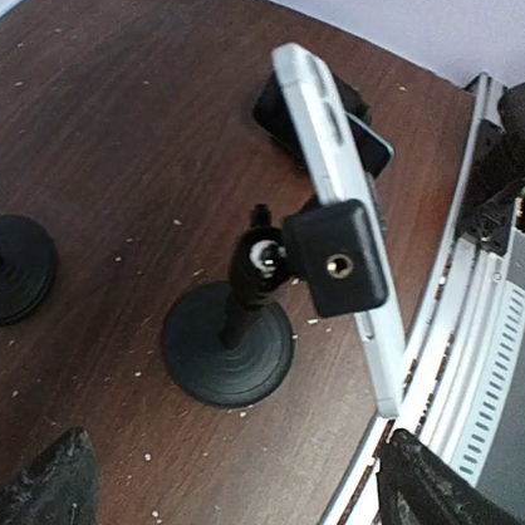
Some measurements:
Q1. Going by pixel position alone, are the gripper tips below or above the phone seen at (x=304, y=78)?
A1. Below.

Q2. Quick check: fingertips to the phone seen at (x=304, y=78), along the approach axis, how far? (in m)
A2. 0.073 meters.

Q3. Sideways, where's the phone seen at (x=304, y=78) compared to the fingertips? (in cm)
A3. Right 2.1 centimeters.

